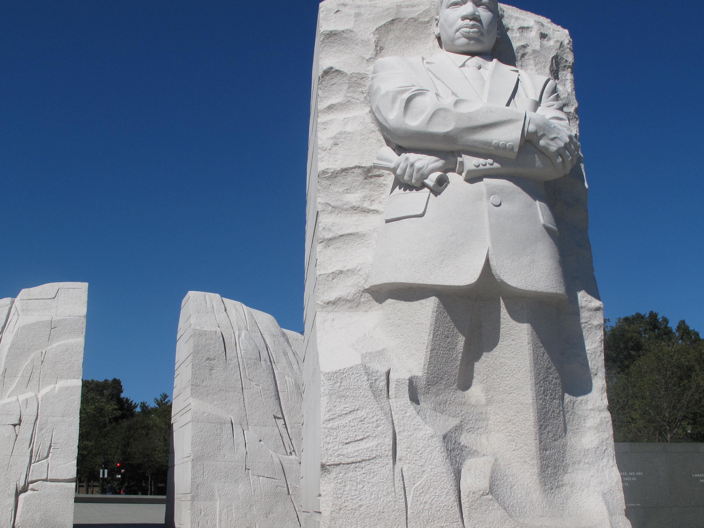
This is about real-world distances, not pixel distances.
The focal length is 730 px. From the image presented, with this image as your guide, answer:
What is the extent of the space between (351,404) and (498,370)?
2.90ft

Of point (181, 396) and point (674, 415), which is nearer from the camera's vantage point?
point (181, 396)

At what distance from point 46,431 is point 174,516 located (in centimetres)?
257

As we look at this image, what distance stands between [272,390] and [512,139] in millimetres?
7408

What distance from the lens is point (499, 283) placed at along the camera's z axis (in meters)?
3.89

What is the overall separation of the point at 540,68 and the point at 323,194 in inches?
69.9

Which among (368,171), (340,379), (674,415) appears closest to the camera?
(340,379)

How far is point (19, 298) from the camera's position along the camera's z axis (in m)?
10.5

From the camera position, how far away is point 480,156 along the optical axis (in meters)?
4.10

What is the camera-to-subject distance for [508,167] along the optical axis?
4.10m

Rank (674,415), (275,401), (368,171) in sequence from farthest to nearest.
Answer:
1. (674,415)
2. (275,401)
3. (368,171)

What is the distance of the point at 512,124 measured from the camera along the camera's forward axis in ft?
13.3

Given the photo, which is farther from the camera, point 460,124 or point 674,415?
point 674,415

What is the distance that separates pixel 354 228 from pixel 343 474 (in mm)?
1481

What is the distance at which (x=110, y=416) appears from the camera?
34.7 metres

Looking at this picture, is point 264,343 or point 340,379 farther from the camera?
point 264,343

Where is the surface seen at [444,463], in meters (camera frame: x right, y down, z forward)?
(0.46, 1.00, 3.60)

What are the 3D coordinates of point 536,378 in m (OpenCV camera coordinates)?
(1.01, 0.62, 3.90)

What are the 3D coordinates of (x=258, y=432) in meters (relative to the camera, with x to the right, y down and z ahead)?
(-1.30, 2.35, 10.06)

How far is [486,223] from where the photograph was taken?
12.9ft

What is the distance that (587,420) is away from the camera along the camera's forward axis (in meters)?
4.11

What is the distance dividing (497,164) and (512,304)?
0.79 meters

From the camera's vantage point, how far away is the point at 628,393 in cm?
2711
